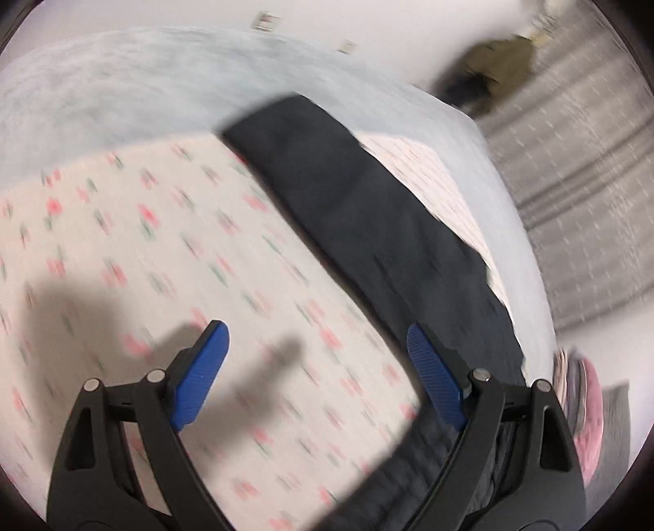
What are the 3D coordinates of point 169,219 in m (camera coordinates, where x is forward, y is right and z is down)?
(0.133, -0.091, -0.023)

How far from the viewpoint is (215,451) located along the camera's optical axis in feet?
0.330

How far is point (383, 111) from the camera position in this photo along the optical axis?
1.183 feet

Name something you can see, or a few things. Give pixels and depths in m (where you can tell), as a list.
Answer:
- grey patterned curtain [572, 172]
- jacket [351, 204]: 0.207 m
- light blue blanket [122, 90]
- floral bedsheet [135, 253]: 0.116 m

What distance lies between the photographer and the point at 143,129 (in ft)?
0.447

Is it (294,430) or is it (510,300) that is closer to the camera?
(294,430)

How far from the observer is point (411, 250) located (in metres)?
0.228

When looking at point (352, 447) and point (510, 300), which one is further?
point (510, 300)

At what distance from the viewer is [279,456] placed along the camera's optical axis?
0.118 meters

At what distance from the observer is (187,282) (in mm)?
129

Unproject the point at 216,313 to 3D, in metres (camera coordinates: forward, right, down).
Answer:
(0.133, -0.058, 0.032)

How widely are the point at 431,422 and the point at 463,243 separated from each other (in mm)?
211

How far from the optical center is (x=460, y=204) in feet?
1.333

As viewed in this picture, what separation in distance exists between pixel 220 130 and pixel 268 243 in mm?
104

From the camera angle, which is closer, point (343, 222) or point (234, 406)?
point (234, 406)

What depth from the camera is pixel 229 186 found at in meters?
0.164

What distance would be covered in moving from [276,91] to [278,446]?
316mm

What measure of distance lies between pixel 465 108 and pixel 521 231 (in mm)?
1668
